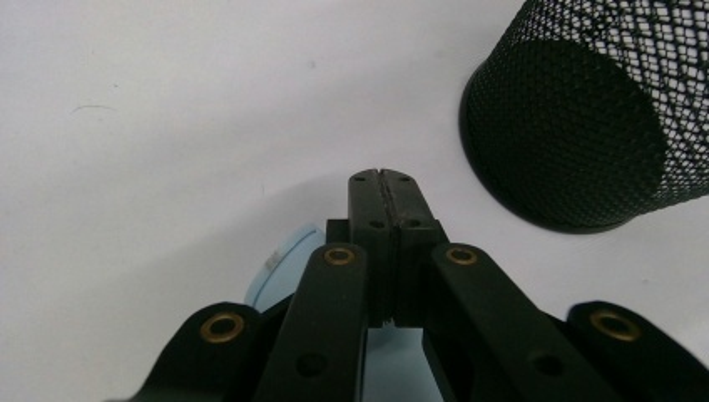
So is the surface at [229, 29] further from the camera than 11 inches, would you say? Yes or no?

no

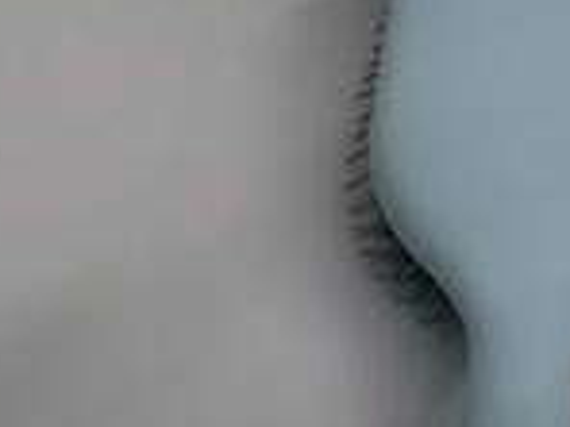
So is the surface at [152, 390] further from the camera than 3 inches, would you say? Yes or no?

yes

